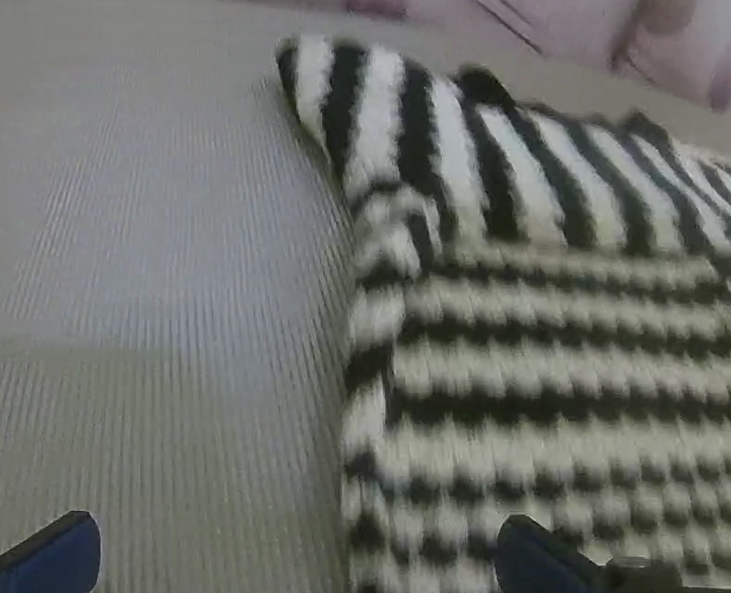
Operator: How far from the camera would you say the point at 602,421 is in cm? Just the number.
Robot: 22.9
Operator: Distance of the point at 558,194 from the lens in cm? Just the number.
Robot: 33.5
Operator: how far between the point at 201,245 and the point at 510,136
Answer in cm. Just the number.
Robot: 19.8
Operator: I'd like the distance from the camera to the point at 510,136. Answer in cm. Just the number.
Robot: 38.1
